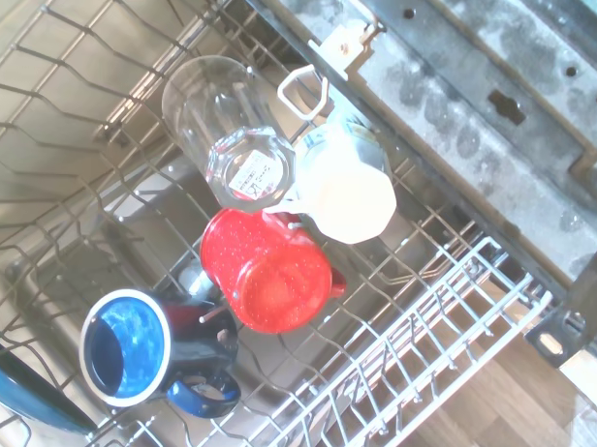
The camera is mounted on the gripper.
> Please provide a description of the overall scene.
The image shows a wire dishwasher rack viewed from above, holding a clear glass and several mugs, including red, white and dark blue ones. A metal panel with holes runs along the upper right, and a wood-patterned surface is visible at the lower right. Bright light washes out part of the white mug.
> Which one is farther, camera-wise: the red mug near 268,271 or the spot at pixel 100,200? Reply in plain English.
The spot at pixel 100,200 is the farther one.
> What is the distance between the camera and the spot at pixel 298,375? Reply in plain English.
It's about 56.4 centimeters away.
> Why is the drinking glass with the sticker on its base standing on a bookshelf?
The drinking glass is not on a bookshelf; it is in a wire dish rack.
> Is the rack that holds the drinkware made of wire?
Yes, it is.
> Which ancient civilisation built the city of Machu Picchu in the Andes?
The Inca civilisation.
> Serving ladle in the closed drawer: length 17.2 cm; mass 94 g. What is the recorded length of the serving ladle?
17.2 cm
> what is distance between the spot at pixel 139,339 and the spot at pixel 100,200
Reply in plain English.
Close to 20.1 centimeters.
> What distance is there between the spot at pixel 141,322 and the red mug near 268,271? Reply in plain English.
Approximately 10.6 centimeters.
